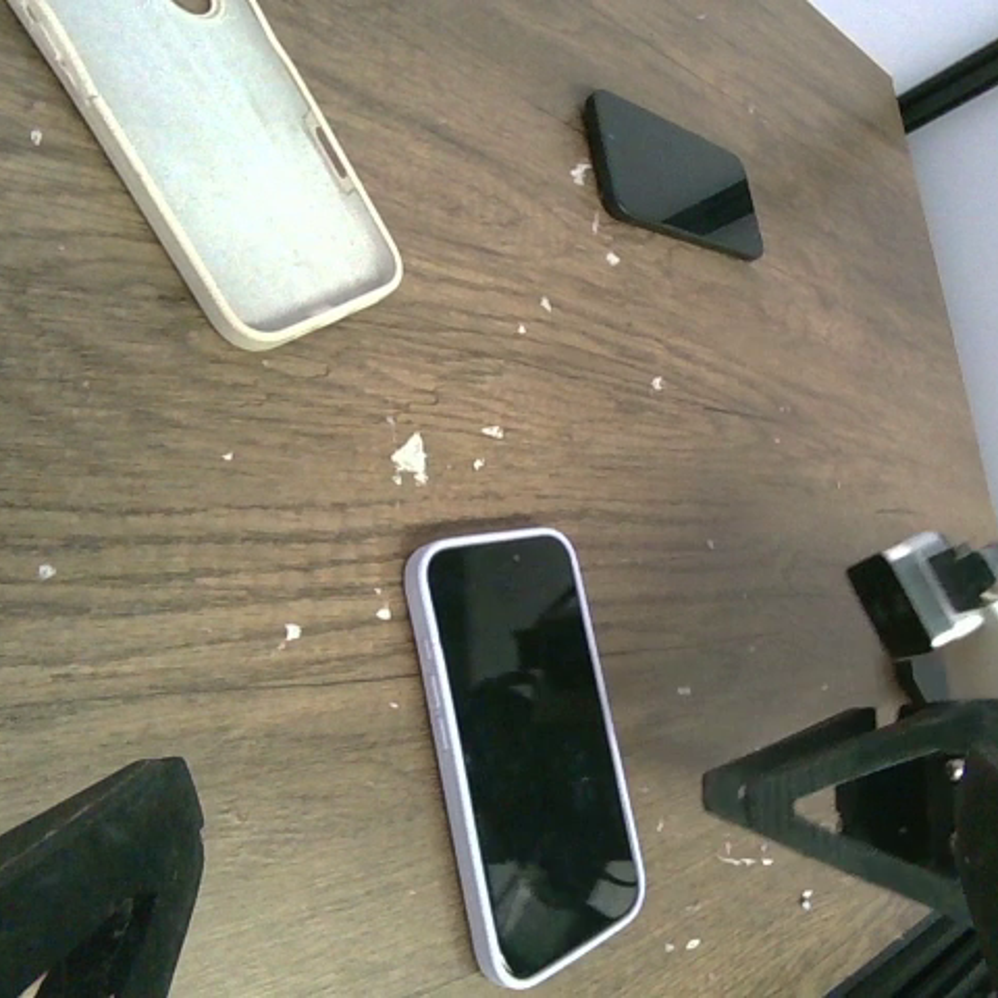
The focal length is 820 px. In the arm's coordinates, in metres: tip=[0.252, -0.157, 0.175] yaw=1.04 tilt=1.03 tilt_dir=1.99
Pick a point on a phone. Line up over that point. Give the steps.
Phone: pixel (510, 664)
Where the gripper would land: (131, 799)
Offset right in the image ~ 0.116 m
Offset up in the image ~ 0.045 m
Image right, in the arm's axes = (cos(yaw), sin(yaw)) = (cos(1.04), sin(1.04)) = (0.506, 0.862)
Image up, in the arm's axes = (-sin(yaw), cos(yaw)) = (-0.862, 0.506)
Move = offset right * image right + offset up * image up = 0.116 * (0.506, 0.862) + 0.045 * (-0.862, 0.506) = (0.020, 0.123) m
New position = tip + move = (0.252, -0.157) + (0.020, 0.123) = (0.272, -0.034) m
Length of the move = sqrt(0.020**2 + 0.123**2) = 0.125 m
Lined up to begin with (within 0.02 m)? 0.125 >= 0.02, so no
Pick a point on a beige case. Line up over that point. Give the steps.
Beige case: pixel (215, 134)
Where the gripper would land: (131, 799)
Offset right in the image ~ -0.011 m (as if seen from straight overhead; perspective puts the point's pixel right of the landing spot)
Offset up in the image ~ 0.206 m
Image right, in the arm's axes = (cos(yaw), sin(yaw)) = (cos(1.04), sin(1.04)) = (0.506, 0.862)
Image up, in the arm's axes = (-sin(yaw), cos(yaw)) = (-0.862, 0.506)
Move = offset right * image right + offset up * image up = -0.011 * (0.506, 0.862) + 0.206 * (-0.862, 0.506) = (-0.183, 0.095) m
New position = tip + move = (0.252, -0.157) + (-0.183, 0.095) = (0.069, -0.062) m
Length of the move = sqrt((-0.183)**2 + 0.095**2) = 0.206 m
Lined up to begin with (within 0.02 m)? 0.206 >= 0.02, so no
